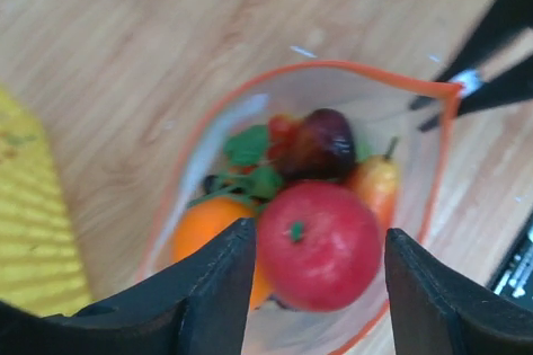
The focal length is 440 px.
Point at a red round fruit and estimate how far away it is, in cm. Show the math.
Location: (319, 234)
Endpoints: (290, 188), (350, 303)
Apparent span = √((350 − 290)² + (303 − 188)²) = 130 px
Real span ≈ 7.4 cm
Depth = focal length × real span / apparent span = 440 × 7.4 / 130 = 25.0 cm
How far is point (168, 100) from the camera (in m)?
0.437
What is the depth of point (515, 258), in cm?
45.4
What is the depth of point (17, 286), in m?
0.263
